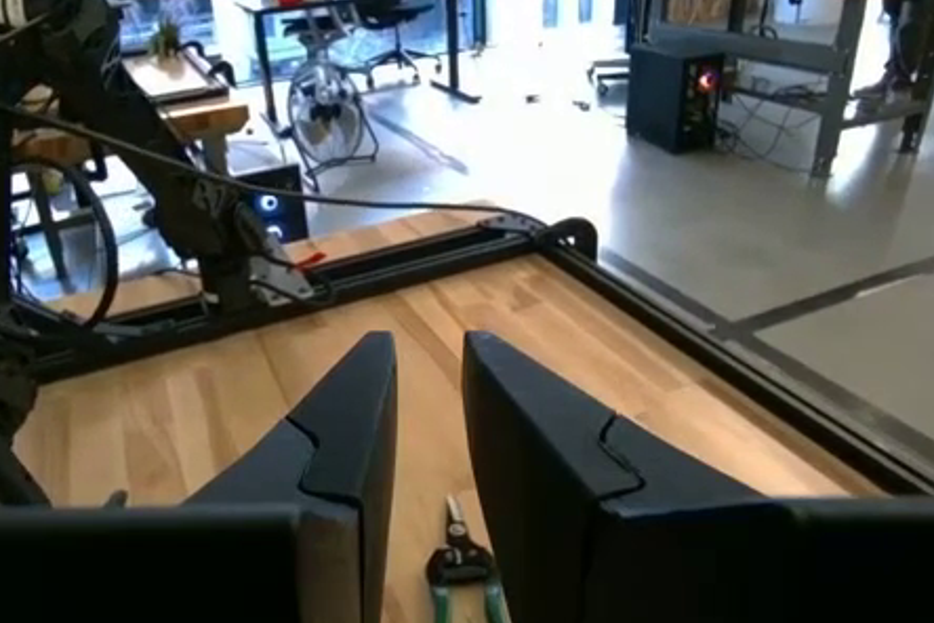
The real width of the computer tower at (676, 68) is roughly 421 mm.
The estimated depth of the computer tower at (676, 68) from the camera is 3306 mm.
